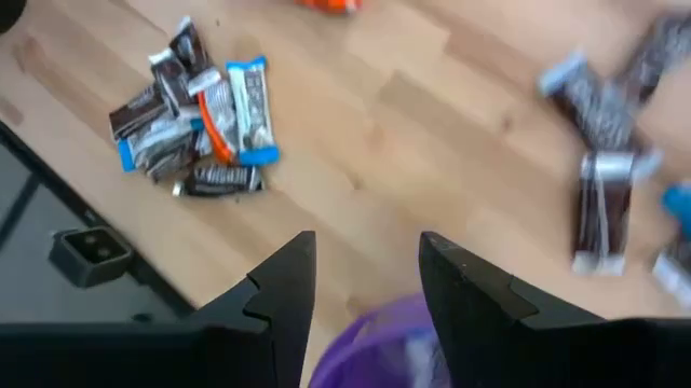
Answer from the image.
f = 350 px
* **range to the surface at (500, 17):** 253 mm.
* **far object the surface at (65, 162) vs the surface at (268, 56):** The surface at (65, 162).
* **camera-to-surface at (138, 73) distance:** 334 mm.
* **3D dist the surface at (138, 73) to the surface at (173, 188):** 116 mm.
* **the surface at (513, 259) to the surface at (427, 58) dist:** 163 mm.
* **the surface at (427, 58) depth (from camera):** 267 mm.
